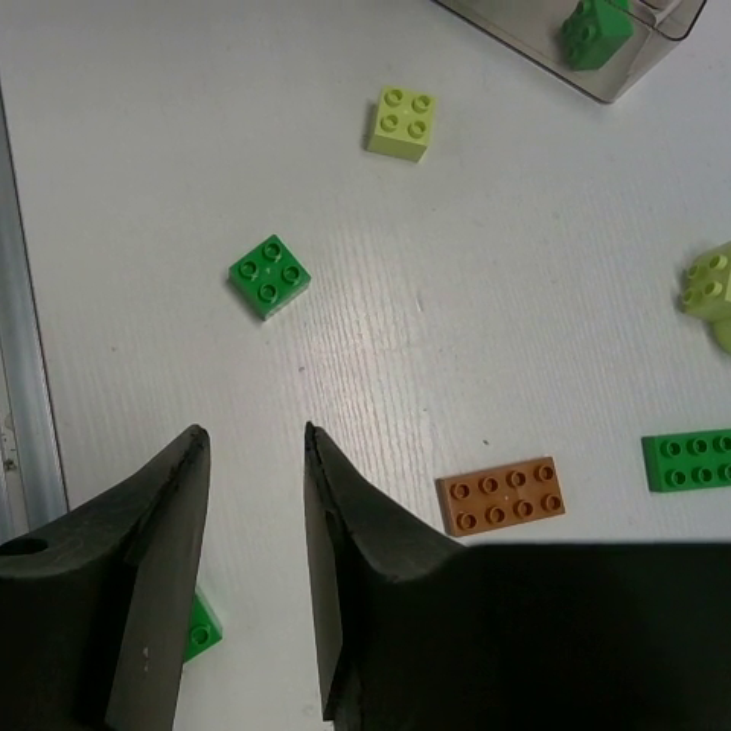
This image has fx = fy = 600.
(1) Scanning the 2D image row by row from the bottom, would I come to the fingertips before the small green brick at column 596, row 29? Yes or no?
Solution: yes
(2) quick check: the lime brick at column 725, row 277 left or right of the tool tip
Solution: right
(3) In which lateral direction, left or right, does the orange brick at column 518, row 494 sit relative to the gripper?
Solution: right
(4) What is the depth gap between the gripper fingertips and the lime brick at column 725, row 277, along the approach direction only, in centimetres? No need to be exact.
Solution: 17 centimetres
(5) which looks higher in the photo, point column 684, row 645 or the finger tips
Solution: the finger tips
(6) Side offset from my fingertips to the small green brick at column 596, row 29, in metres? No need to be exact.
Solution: 0.18 metres right
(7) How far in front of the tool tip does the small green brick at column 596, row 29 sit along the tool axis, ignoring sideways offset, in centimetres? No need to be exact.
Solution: 28 centimetres
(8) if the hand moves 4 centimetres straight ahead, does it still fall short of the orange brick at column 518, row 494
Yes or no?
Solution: yes
